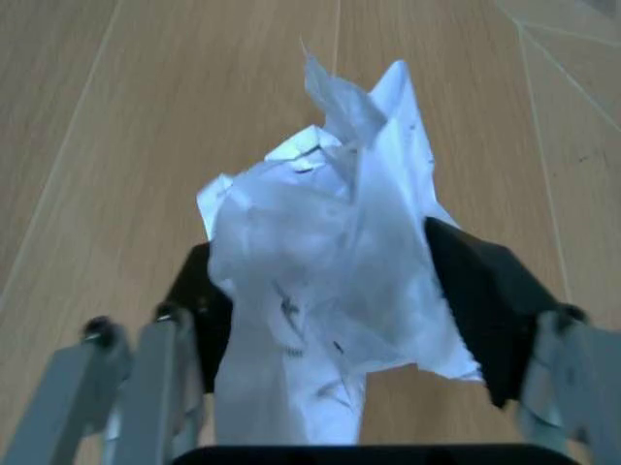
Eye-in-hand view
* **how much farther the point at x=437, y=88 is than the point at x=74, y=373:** 6.1 inches
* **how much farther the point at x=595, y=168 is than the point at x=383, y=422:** 2.3 inches
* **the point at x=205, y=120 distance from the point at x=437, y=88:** 6.4 inches
